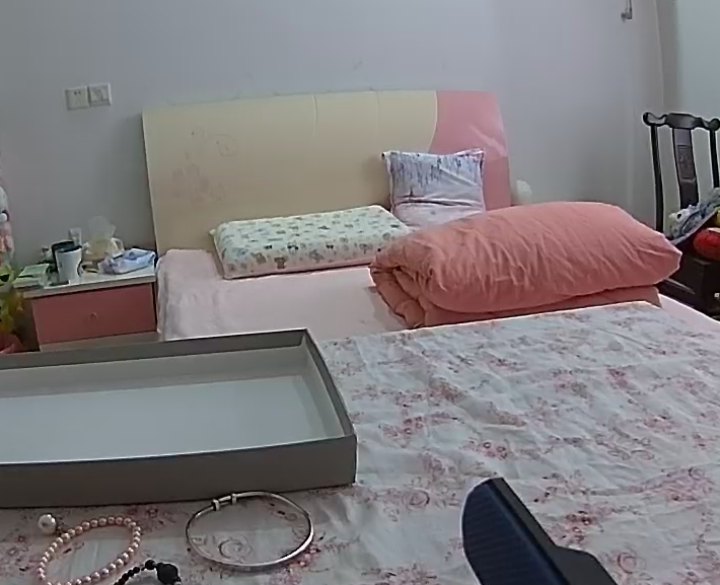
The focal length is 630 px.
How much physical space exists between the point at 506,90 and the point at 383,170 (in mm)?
740

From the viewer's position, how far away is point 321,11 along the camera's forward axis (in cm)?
237.0

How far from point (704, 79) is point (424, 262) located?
7.524 feet

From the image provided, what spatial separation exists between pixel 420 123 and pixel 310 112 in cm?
46.2

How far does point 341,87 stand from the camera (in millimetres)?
2466

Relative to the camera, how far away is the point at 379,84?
98.90 inches

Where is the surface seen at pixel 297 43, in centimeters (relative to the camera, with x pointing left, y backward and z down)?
(21.3, -237.2, -99.9)

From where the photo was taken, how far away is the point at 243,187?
2359 millimetres

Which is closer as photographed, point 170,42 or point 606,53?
point 170,42

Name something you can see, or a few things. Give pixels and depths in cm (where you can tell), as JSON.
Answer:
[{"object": "nightstand", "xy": [95, 304], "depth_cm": 202.2}, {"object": "small pink bead bracelet", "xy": [92, 553]}, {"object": "empty grey tray", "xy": [105, 463], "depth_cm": 33.8}, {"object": "bed", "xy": [299, 300], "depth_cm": 176.5}, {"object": "thin silver bangle", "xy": [249, 529]}]

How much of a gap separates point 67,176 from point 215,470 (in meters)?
2.204

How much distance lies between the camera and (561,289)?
140.3 cm

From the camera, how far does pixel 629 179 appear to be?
3.015 metres

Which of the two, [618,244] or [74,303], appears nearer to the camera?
[618,244]

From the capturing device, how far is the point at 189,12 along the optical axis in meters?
2.216

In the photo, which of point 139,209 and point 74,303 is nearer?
point 74,303

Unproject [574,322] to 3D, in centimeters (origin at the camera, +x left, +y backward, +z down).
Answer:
(-24.2, -67.1, 3.2)

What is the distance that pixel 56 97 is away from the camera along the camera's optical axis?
6.994ft
